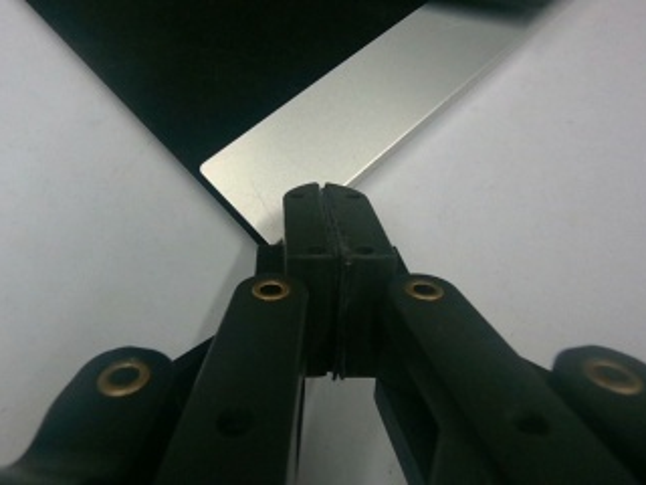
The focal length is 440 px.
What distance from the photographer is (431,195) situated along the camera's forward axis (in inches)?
4.79

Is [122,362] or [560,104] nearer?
[122,362]

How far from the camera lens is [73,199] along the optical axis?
106mm

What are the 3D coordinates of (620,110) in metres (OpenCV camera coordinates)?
(0.093, -0.042, 0.143)

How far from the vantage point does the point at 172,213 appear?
0.108 metres

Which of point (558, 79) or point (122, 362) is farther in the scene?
point (558, 79)

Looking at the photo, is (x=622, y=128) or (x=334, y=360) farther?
(x=622, y=128)

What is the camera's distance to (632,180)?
133 millimetres

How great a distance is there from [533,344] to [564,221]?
3.7 centimetres

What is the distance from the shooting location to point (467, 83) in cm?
13.9

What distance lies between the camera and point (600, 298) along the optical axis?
117 mm

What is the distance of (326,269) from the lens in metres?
0.079

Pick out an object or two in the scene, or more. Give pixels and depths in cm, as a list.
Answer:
- silver strip (352, 122): 11.8 cm

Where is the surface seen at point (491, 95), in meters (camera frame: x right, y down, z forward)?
(0.052, -0.045, 0.138)

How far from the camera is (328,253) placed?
79 millimetres

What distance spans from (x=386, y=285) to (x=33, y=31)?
12.8cm

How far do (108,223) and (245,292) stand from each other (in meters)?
0.053

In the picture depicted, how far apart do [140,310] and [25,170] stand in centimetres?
4.9
